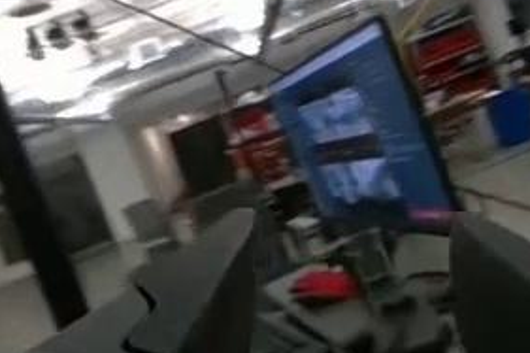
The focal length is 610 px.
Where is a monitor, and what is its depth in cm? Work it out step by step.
Location: (346, 100)
Edge pixels: (322, 51), (400, 225)
Apparent size = sqrt((400 - 322)^2 + (225 - 51)^2) = 191 px
Physical size: about 40.3 cm
Distance from the camera = focal length * physical size / apparent size = 610 * 40.3 / 191 = 128.7 cm
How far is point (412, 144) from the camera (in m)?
1.121
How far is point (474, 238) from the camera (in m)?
0.094
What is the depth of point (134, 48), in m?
5.433
